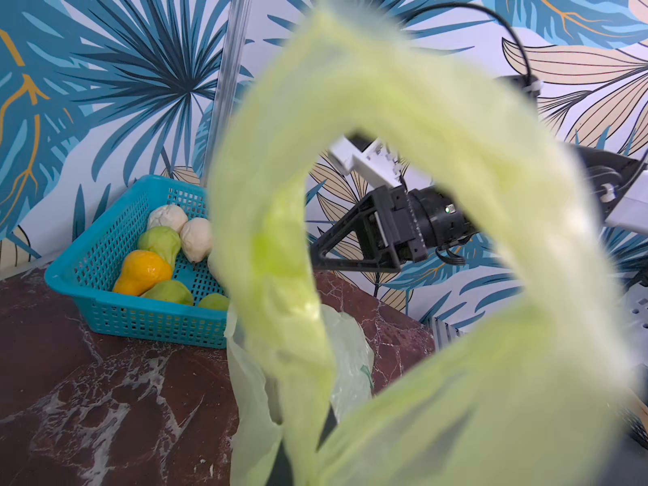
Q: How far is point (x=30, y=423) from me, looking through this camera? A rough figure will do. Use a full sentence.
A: Relative to the camera, point (x=30, y=423) sits at a depth of 11 inches.
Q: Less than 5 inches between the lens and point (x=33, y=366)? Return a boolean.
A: False
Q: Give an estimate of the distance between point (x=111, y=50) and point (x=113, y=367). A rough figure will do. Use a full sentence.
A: Measured point to point, point (x=111, y=50) and point (x=113, y=367) are 18 inches apart.
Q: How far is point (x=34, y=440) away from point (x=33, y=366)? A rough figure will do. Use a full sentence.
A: Point (x=34, y=440) and point (x=33, y=366) are 3 inches apart.
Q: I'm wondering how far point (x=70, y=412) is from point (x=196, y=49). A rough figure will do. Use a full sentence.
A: The direct distance between point (x=196, y=49) and point (x=70, y=412) works out to 25 inches.
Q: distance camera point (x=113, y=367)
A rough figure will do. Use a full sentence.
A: Relative to the camera, point (x=113, y=367) sits at a depth of 14 inches.
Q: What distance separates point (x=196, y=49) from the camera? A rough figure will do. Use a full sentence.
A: Seen from the camera, point (x=196, y=49) lies at a depth of 23 inches.
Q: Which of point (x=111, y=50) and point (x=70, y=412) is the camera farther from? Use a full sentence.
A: Of point (x=111, y=50) and point (x=70, y=412), the more remote from the camera is point (x=111, y=50).
